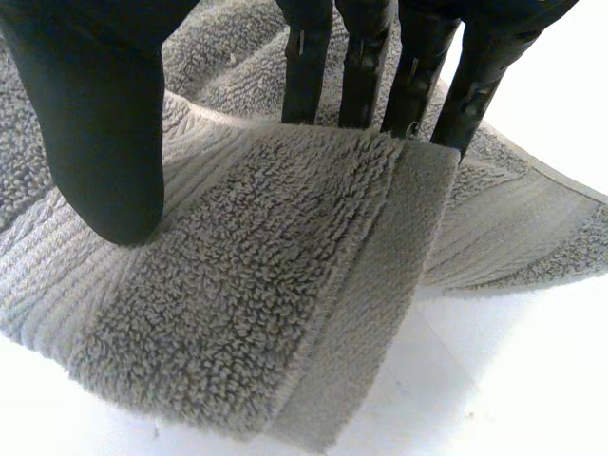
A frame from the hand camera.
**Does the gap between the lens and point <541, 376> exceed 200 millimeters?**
no

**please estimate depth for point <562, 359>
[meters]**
0.156 meters

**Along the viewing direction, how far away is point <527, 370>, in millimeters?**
149 millimeters

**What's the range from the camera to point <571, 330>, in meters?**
0.164 meters

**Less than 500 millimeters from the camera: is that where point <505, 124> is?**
yes

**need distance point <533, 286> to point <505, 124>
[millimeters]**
115 millimeters

